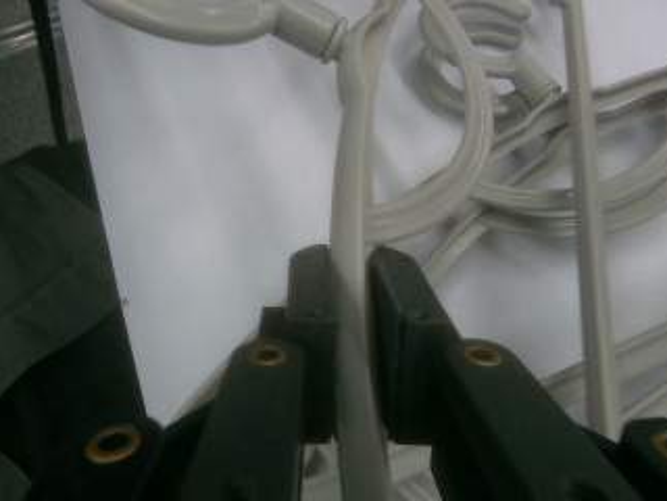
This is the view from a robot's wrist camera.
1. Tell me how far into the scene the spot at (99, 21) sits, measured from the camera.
26 centimetres
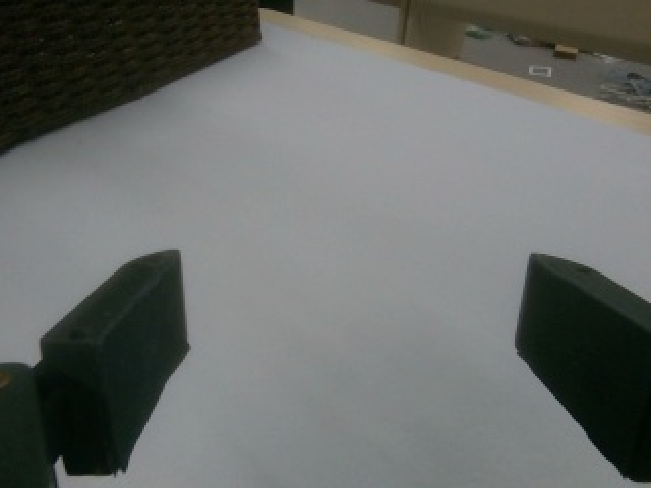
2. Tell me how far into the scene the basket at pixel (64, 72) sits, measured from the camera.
35 centimetres
